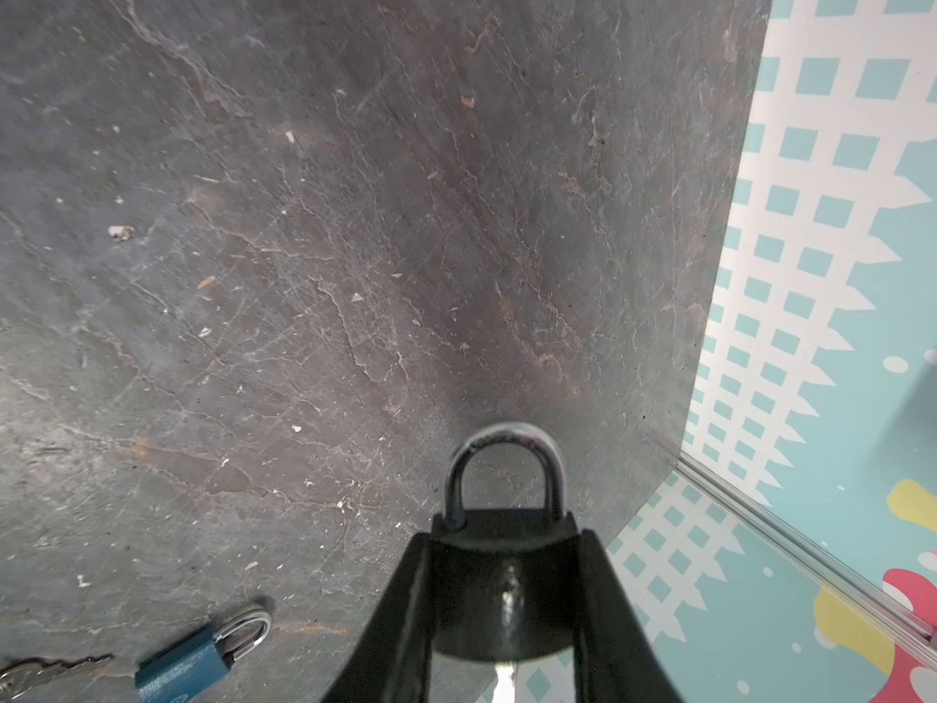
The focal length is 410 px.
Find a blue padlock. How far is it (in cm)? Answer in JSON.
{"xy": [179, 674], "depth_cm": 22.4}
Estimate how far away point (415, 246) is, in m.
0.23
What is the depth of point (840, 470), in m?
0.59
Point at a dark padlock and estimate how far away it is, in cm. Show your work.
Pixel: (504, 554)
Opposite edges: (432, 542), (576, 542)
Size in pixels = 576 − 432 = 144 px
Real size ≈ 2.9 cm
Depth = focal length × real size / size in pixels = 410 × 2.9 / 144 = 8.3 cm
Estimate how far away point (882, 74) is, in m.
0.36
